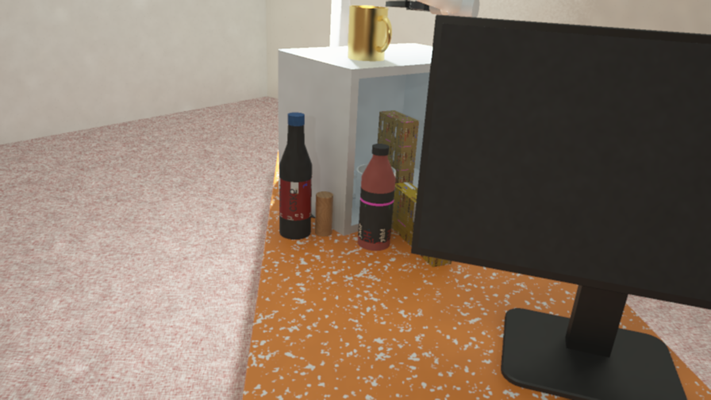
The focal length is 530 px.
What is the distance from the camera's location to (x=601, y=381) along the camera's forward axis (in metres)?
0.665

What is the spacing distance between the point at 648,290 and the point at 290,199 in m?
0.581

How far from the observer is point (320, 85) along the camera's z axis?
97.7 cm

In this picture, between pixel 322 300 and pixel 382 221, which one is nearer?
pixel 322 300

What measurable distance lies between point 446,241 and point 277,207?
20.02 inches

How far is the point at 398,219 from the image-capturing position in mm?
1027

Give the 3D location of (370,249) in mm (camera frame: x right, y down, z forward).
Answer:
(28, 90, 969)

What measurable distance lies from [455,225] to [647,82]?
271mm

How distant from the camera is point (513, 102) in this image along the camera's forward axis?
0.617 metres

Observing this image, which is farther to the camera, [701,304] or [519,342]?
[519,342]

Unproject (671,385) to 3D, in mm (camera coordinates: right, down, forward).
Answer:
(395, 231, 665)

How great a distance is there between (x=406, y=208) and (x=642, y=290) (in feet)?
1.427

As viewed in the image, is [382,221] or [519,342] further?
[382,221]

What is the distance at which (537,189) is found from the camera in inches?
25.40

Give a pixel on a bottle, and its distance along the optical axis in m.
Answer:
(295, 182), 0.949 m

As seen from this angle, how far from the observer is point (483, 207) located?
2.210 ft

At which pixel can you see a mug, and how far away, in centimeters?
(368, 32), 97.0 centimeters

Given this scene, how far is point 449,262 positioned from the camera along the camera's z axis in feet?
3.069

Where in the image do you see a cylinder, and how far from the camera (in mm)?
(324, 213), 992 mm

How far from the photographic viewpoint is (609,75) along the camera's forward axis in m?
0.578
